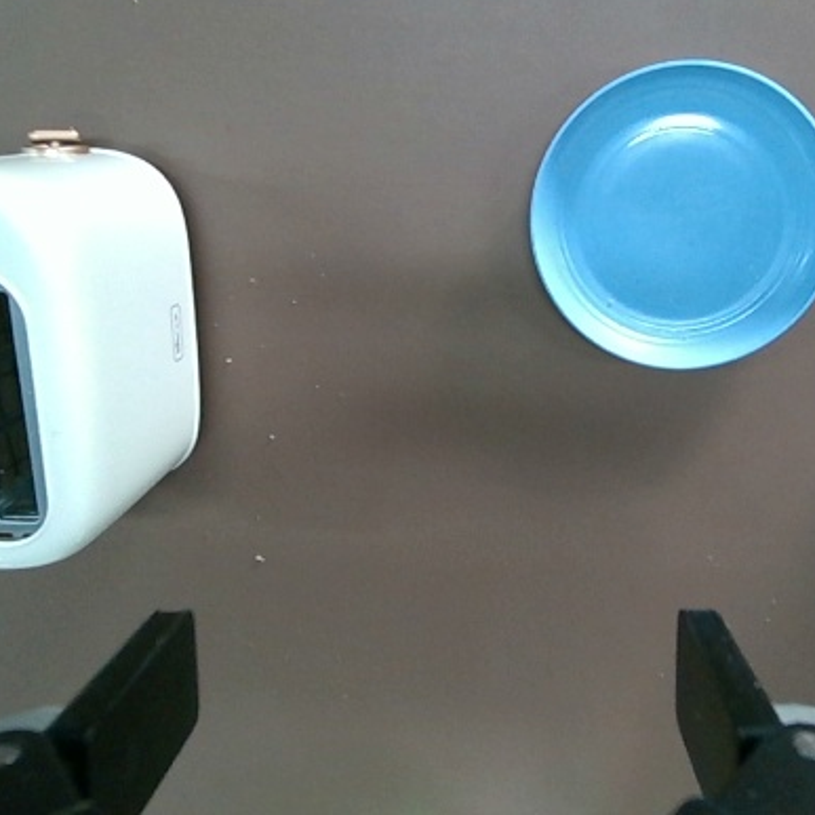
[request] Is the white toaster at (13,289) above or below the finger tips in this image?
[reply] above
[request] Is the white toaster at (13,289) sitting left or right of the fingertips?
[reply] left
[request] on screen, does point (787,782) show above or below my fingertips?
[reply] below
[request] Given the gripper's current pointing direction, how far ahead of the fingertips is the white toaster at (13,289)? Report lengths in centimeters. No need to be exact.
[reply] 25 cm
